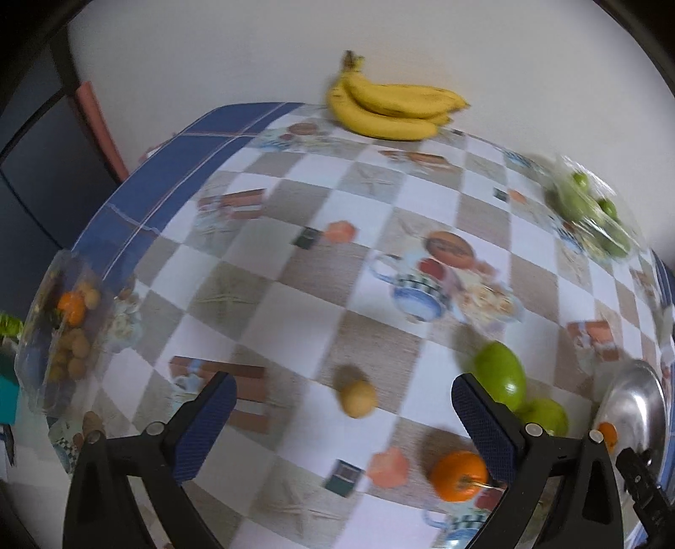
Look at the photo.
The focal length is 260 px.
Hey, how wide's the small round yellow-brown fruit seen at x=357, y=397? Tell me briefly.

About 2.3 cm across.

